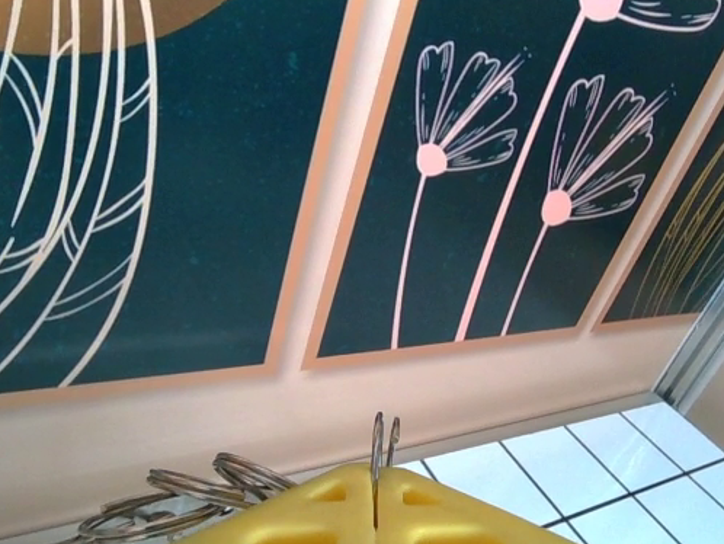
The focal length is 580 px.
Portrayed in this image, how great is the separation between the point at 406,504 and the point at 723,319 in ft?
2.625

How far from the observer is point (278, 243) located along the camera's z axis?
36.9 cm

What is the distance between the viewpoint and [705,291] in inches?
28.05

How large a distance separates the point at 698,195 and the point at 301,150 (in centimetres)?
44.8

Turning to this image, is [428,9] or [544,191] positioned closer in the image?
[428,9]

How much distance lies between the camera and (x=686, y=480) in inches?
24.06

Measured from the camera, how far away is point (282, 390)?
44.3 cm

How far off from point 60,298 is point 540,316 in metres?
0.420

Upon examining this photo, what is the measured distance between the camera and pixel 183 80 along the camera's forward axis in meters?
0.290

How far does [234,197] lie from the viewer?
337 millimetres

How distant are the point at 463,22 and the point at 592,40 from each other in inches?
4.54

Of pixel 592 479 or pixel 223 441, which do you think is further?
pixel 592 479

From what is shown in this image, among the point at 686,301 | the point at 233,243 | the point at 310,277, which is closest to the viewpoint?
the point at 233,243

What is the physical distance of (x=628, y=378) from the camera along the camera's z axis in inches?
29.28

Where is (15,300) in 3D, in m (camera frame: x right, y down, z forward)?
(-0.187, 0.015, 0.308)

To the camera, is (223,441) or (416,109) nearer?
(416,109)

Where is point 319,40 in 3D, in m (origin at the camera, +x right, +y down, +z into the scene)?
(-0.023, -0.125, 0.312)

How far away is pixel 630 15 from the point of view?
16.05 inches

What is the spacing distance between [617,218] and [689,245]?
157 millimetres

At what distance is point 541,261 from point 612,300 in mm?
154

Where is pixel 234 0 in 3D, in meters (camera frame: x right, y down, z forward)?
(-0.062, -0.132, 0.282)

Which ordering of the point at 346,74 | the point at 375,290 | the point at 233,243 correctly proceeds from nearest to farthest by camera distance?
the point at 346,74 < the point at 233,243 < the point at 375,290

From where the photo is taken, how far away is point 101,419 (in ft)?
1.227
